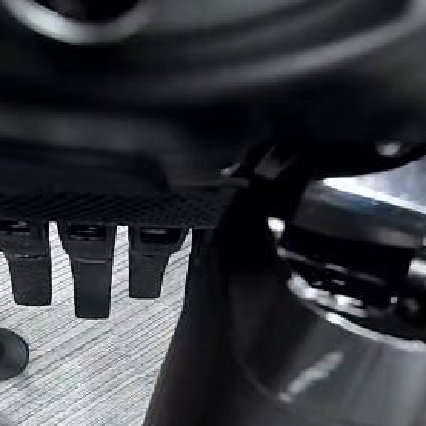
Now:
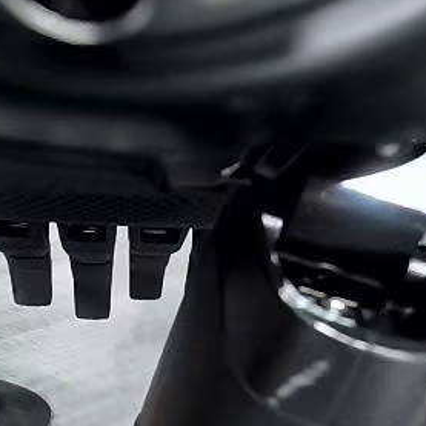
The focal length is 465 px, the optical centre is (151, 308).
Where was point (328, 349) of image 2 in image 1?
on the gripper
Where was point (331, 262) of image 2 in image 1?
on the gripper
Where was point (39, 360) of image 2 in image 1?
out of view
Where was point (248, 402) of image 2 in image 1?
on the gripper
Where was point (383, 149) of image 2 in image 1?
on the gripper
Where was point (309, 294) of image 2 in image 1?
on the gripper
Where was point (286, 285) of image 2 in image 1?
on the gripper
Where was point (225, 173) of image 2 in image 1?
on the gripper
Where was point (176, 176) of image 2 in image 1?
on the gripper
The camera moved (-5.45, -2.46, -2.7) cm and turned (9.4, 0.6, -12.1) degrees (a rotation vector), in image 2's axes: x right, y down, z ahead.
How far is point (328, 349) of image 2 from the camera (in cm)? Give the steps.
In image 1: it moves with the camera, so can't triangulate
Estimated depth ≈ 5.6 cm
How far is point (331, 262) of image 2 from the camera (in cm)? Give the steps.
In image 1: it moves with the camera, so can't triangulate
Estimated depth ≈ 6.5 cm
